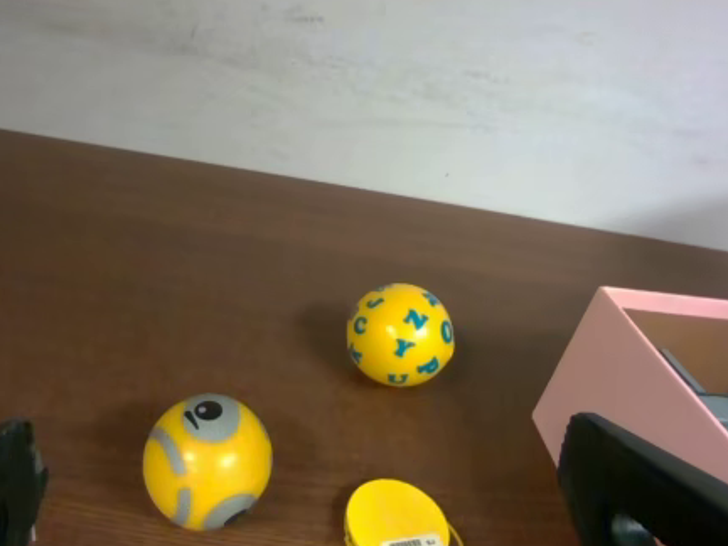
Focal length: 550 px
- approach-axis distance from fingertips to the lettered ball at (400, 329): 19.6 cm.
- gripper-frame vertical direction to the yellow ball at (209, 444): Down.
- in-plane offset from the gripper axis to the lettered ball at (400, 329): 5.4 cm to the right and 10.8 cm down.
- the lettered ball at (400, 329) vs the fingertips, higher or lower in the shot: Higher.
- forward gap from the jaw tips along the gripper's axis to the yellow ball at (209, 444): 9.8 cm.
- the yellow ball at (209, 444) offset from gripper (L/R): 4.0 cm to the left.
